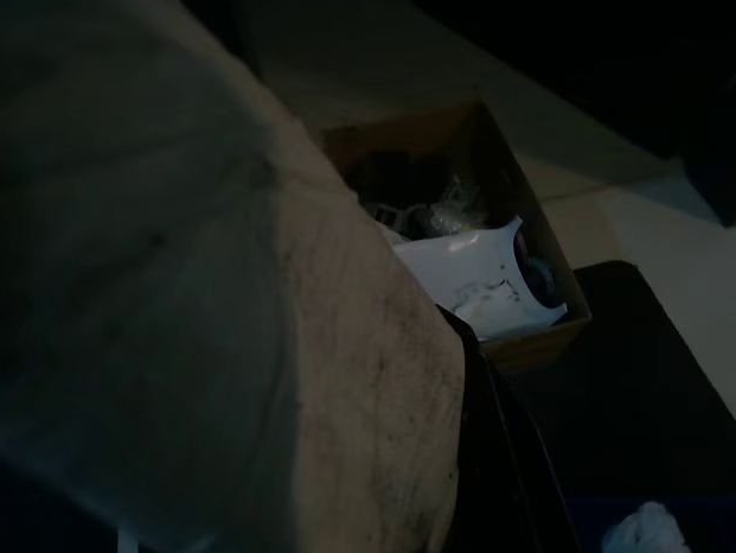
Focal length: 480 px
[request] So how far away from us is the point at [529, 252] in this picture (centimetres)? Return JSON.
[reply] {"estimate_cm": 73.3}
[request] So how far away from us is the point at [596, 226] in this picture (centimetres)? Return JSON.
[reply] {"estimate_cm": 89.5}
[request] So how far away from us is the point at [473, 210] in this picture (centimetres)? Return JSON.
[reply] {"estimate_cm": 87.5}
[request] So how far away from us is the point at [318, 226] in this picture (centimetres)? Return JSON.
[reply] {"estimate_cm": 7.6}
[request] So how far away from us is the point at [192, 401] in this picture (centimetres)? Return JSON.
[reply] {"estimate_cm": 6.4}
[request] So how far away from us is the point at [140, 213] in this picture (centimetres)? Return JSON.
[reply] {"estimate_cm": 6.3}
